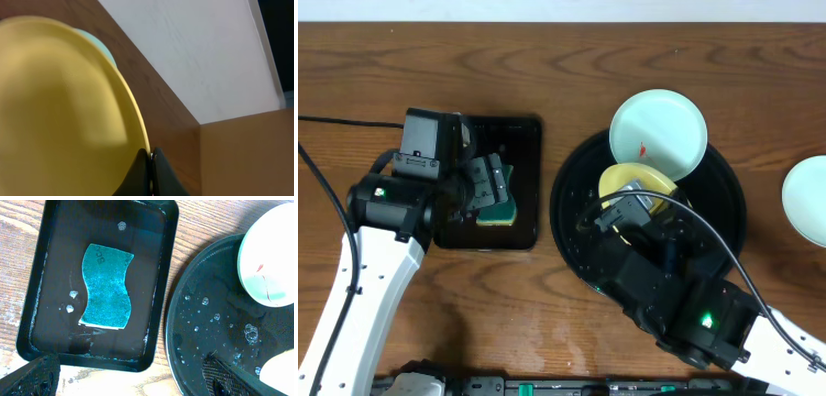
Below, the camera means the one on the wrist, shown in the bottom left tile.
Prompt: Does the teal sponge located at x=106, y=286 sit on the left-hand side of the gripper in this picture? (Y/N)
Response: Y

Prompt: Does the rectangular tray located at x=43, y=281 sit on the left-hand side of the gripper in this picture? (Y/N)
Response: Y

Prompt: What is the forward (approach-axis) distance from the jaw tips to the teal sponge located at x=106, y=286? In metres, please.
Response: around 0.187 m

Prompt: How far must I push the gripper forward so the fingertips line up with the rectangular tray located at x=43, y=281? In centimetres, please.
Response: around 17.2 cm

